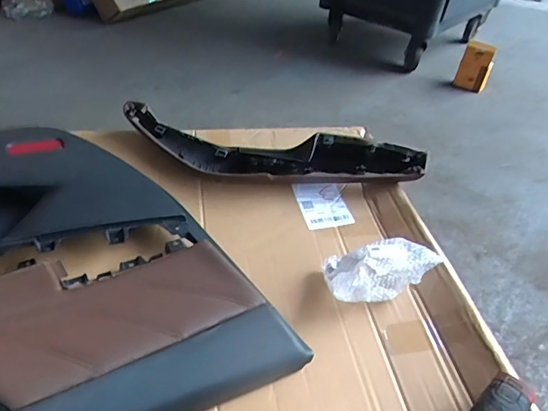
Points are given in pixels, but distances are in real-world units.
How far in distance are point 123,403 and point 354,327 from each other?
37.3 centimetres

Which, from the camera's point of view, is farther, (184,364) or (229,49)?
(229,49)

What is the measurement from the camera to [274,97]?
4.609 ft

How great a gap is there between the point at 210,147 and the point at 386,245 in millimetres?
447

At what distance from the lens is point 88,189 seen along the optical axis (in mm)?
826

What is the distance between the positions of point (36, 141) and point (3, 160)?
74 mm

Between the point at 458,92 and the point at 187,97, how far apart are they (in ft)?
2.913

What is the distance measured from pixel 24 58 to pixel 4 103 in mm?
195

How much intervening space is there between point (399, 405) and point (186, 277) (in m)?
0.369

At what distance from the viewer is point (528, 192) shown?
1.153 meters

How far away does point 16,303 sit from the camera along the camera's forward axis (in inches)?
26.12

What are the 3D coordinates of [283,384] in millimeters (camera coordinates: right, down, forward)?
(13, 261, 651)

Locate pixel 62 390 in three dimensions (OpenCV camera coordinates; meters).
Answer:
(-0.271, 0.237, 0.559)

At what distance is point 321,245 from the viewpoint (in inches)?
35.08

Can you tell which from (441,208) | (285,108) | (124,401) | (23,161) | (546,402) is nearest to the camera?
(124,401)

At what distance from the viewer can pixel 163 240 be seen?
819 mm

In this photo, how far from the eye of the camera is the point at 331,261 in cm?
79.2

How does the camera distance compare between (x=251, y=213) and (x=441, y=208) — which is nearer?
(x=251, y=213)

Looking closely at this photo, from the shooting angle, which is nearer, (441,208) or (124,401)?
(124,401)

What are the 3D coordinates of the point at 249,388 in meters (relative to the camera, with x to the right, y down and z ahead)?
(-0.036, 0.261, 0.636)

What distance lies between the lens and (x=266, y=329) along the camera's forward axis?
0.664 m

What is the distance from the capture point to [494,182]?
45.16 inches

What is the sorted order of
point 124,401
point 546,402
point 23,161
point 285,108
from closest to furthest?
1. point 124,401
2. point 546,402
3. point 23,161
4. point 285,108
